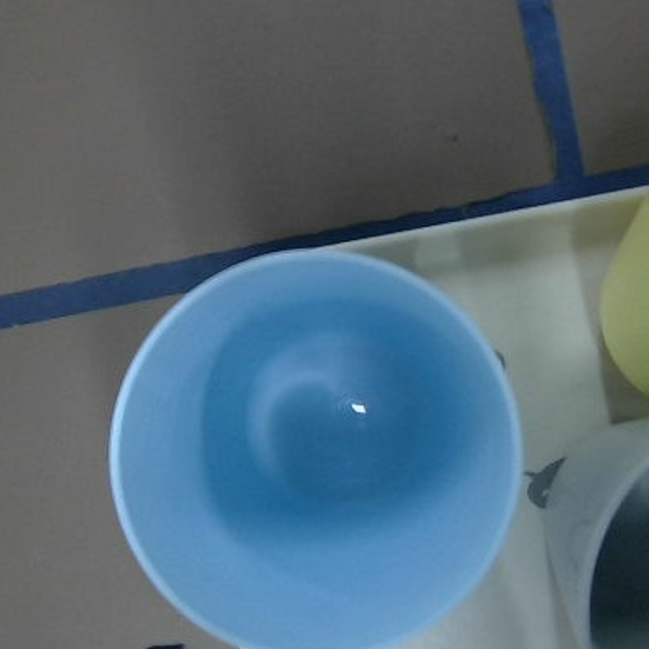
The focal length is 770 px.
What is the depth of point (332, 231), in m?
0.23
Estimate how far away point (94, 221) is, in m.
0.23
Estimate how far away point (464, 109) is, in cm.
22.2
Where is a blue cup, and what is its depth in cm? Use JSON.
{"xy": [314, 449], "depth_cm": 21.8}
